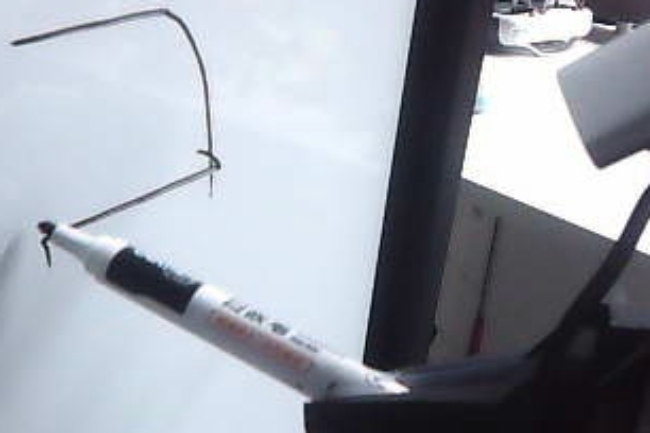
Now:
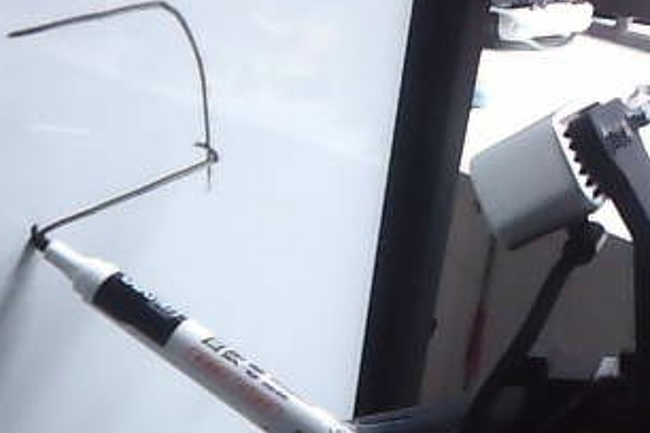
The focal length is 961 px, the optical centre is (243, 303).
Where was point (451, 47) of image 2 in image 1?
[454, 51]
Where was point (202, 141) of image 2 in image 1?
[205, 148]
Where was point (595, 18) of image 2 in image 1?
[595, 23]
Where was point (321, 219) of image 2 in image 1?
[323, 224]
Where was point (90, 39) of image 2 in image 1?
[93, 44]
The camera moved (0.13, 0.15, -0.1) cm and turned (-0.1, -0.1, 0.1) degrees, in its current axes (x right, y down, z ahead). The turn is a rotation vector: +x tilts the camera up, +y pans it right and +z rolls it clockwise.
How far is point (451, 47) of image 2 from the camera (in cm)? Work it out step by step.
Match in image 1: (454, 51)
Lens distortion: small
With the camera's turn undone = (454, 51) rotated by (0.1, 0.1, -0.1) degrees = (455, 49)
Disparity in x = 455 - 451 = 4 px, too small to triangulate
Depth by eye ≈ 41.7 cm
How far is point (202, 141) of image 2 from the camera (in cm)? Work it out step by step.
Match in image 1: (205, 148)
Lens distortion: small
With the camera's turn undone = (205, 148) rotated by (0.1, 0.1, -0.1) degrees = (206, 146)
Disparity in y = 146 - 141 = 5 px, too small to triangulate
Depth by eye ≈ 35.3 cm
